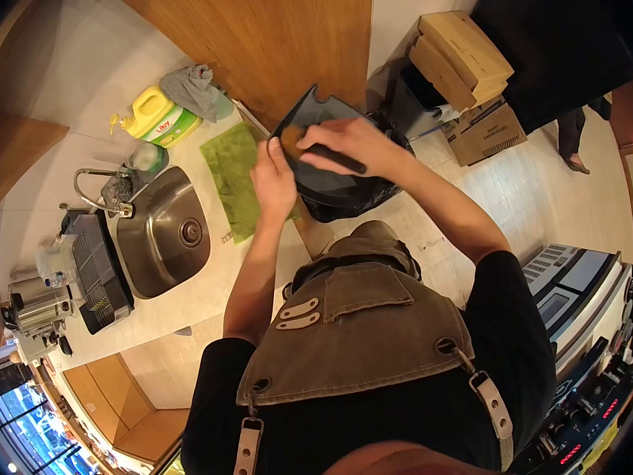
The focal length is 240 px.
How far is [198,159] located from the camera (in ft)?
2.000

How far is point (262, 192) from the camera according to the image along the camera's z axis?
1.235 ft

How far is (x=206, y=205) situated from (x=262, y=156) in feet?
1.092

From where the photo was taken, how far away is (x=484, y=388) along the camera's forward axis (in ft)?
0.471

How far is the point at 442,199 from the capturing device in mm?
336

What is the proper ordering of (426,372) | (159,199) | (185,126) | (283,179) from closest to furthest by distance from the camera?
(426,372) → (283,179) → (185,126) → (159,199)

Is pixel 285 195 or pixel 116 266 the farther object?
pixel 116 266

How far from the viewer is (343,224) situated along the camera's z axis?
1489 millimetres

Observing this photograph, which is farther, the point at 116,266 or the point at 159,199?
the point at 159,199

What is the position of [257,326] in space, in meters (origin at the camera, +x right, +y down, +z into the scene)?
(-0.099, 0.151, 0.386)

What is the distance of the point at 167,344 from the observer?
1.653 m

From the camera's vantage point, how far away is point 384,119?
887 mm

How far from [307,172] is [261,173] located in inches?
3.65

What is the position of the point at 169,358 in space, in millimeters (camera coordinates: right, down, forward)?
(-1326, 1104, 1710)

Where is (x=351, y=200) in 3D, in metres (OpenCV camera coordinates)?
(0.069, -0.073, 0.480)

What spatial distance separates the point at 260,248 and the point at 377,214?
1184 millimetres

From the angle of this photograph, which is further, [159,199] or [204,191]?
[159,199]

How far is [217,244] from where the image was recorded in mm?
614

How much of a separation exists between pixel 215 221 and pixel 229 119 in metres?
0.286

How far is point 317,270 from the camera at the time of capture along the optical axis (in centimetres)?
46.1

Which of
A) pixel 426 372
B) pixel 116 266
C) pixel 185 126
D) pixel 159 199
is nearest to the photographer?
pixel 426 372

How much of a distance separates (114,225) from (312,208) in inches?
31.80

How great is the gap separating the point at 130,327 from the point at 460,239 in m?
1.070
